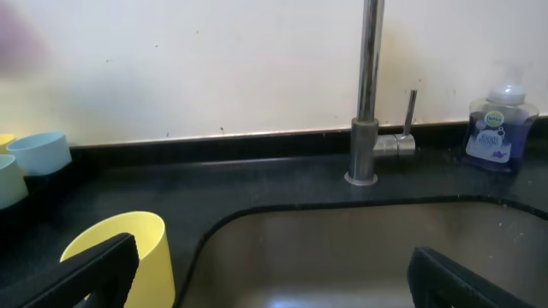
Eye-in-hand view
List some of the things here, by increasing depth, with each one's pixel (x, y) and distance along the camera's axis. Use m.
yellow cup: [153, 285]; 0.221 m
metal faucet: [366, 145]; 0.383 m
soap dispenser bottle: [500, 124]; 0.393 m
metal sink: [359, 257]; 0.411 m
light blue cup: [44, 153]; 0.437 m

